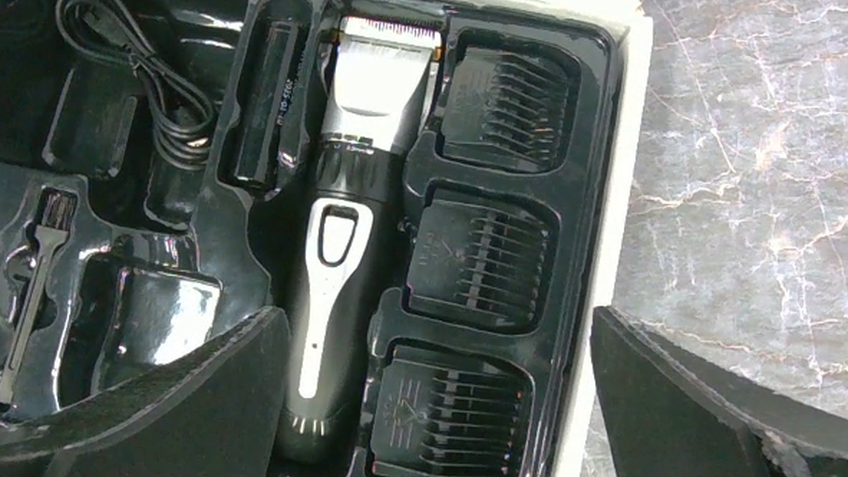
Would the gripper still be short of the silver-and-black hair clipper at (386, 51) after advancing 8 cm in the direction it points?
(a) Yes
(b) No
a
Would the gripper still be short of the small brush at (52, 230) after advancing 5.6 cm in the direction it points?
(a) Yes
(b) No
a
quick check: the silver-and-black hair clipper at (386, 51) left or right of the tool tip
(a) right
(b) left
b
